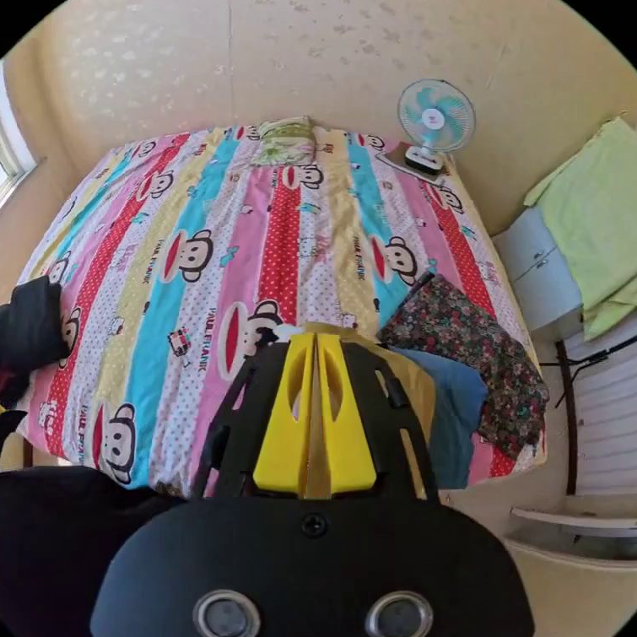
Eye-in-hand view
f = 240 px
[request] Tell me the distance from the viewpoint to the surface at x=116, y=303.
[reply] 21.0 inches
[request] From where this photo was taken, how far away is the surface at x=427, y=241?
[reply] 29.1 inches
[request] Tell me the distance between the camera and the surface at x=498, y=210.
[reply] 53.2 inches
[request] Say the depth of the surface at x=176, y=305.
[reply] 22.1 inches
[request] how far apart the surface at x=116, y=303 and the surface at x=227, y=339
[reply] 14.9 inches
